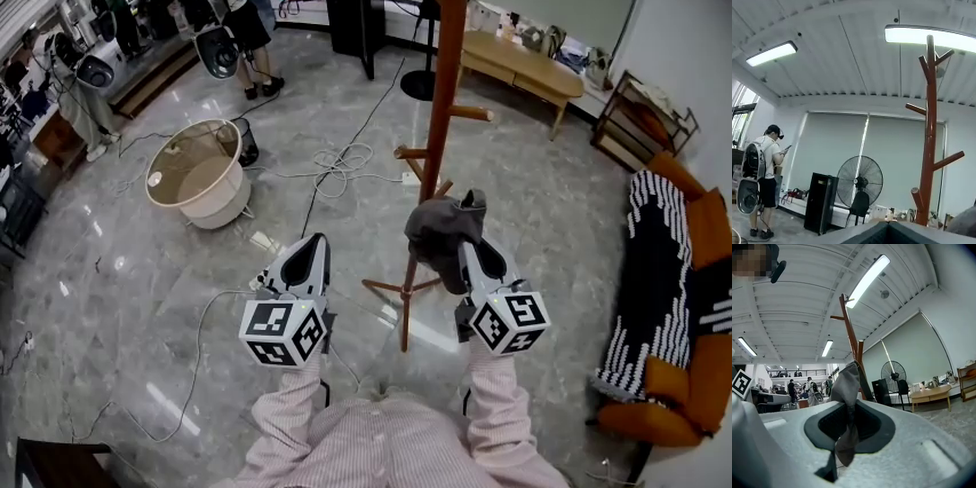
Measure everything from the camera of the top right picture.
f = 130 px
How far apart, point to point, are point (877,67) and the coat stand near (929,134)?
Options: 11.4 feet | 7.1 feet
7.1 feet
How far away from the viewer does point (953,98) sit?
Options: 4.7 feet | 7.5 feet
7.5 feet
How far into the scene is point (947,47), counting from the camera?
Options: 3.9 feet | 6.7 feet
3.9 feet
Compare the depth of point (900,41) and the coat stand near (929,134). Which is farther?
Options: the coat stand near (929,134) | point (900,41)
point (900,41)
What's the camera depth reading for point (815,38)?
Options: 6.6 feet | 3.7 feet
6.6 feet
